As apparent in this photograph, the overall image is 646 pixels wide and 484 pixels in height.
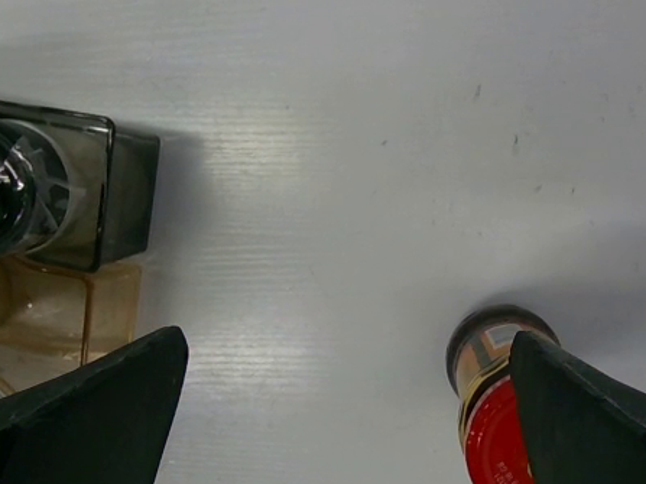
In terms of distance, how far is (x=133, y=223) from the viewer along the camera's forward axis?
13.32 inches

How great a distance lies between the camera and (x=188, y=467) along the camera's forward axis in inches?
14.80

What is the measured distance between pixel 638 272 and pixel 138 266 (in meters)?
0.304

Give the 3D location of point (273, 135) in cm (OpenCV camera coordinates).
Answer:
(-2.9, -6.4, 34.6)

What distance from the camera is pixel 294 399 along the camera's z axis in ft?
1.181

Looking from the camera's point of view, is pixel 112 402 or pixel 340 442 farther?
pixel 340 442

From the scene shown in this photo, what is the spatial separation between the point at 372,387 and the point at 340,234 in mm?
98

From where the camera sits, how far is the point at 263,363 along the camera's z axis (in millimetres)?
361

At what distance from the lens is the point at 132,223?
0.336 m

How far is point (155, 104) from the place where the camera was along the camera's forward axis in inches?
14.02

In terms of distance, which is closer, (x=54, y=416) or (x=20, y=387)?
(x=54, y=416)

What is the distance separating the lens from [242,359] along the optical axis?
36.3cm

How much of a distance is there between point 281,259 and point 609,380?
264mm

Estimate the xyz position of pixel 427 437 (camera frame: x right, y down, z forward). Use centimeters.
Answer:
(6.6, 12.3, 34.8)

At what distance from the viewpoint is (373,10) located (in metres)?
0.330

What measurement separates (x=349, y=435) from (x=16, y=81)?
30.3 cm

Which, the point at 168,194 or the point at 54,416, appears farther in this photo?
the point at 168,194

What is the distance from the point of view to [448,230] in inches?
13.19

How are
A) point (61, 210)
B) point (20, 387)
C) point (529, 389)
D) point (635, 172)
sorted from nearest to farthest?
point (529, 389)
point (61, 210)
point (635, 172)
point (20, 387)

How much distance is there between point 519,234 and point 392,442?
0.499 feet

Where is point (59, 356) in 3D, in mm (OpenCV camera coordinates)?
(-170, 74, 376)

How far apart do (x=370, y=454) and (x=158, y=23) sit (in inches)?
11.59

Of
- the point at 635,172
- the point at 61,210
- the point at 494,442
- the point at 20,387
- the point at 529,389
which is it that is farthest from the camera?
the point at 20,387
